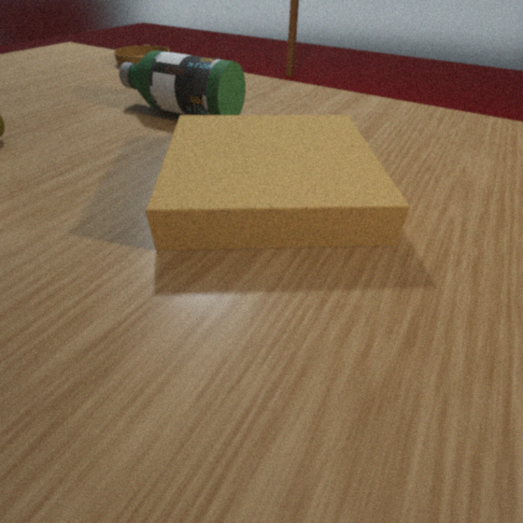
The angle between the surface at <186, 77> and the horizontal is 56°.
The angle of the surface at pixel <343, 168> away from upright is 90°.
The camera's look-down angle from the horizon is 43°.
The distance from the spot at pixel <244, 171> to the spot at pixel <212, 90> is 6.7 inches.
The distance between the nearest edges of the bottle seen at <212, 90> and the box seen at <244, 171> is 1.8 inches.
